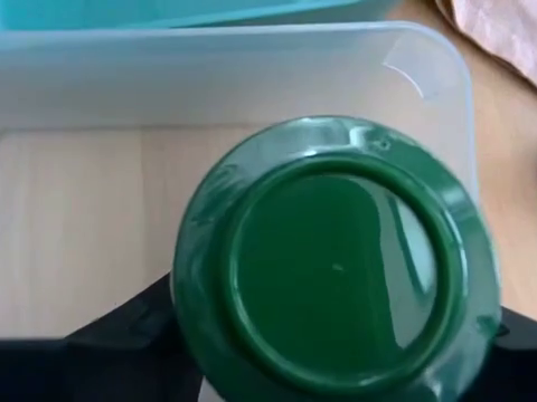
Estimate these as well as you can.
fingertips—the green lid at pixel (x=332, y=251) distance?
Around 5.2 centimetres, I'd say.
